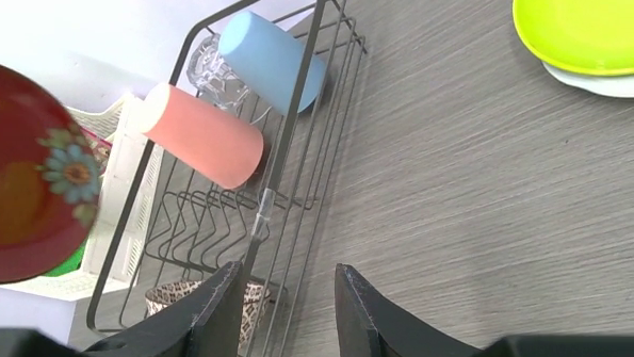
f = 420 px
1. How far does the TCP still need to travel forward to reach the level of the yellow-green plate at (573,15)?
23.5 cm along the approach axis.
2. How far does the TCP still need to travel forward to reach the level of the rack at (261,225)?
12.4 cm along the approach axis.
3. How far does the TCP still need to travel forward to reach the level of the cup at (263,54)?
32.1 cm along the approach axis.
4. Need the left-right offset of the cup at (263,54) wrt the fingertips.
Best guess: 3.0 cm to the left.
